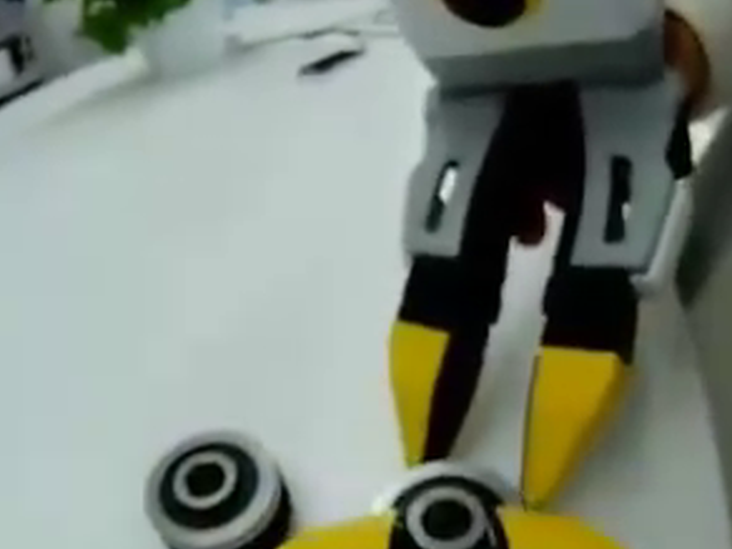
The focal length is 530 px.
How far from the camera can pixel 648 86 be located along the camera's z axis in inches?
5.27

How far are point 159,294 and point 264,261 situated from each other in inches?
2.27

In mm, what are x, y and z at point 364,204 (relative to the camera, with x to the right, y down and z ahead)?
(-1, -41, 313)

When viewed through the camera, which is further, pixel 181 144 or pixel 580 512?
pixel 181 144

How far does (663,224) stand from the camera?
0.407 ft

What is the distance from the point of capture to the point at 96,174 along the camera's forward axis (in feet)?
1.418

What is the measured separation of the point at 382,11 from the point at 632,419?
1.171 metres

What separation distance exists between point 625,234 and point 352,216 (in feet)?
0.620

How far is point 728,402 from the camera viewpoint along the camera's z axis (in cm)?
18.4

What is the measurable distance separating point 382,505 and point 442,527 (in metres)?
0.018

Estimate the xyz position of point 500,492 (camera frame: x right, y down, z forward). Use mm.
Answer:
(34, 58, 129)

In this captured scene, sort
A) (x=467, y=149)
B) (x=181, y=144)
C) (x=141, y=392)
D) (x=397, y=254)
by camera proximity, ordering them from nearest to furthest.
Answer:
(x=467, y=149), (x=141, y=392), (x=397, y=254), (x=181, y=144)

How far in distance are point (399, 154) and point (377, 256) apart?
0.132 m

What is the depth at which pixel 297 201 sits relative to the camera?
32.5 centimetres

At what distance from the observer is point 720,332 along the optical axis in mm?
209

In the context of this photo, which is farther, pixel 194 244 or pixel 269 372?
pixel 194 244

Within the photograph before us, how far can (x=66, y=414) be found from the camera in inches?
7.65

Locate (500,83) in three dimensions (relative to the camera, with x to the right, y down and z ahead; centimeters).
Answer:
(4.2, -6.1, 16.0)

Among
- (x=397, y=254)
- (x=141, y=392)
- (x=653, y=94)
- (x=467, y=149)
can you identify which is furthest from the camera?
(x=397, y=254)

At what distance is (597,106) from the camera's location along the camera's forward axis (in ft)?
0.464

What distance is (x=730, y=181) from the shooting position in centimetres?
22.5

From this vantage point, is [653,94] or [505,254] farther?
[505,254]

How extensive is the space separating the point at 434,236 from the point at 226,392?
0.100m
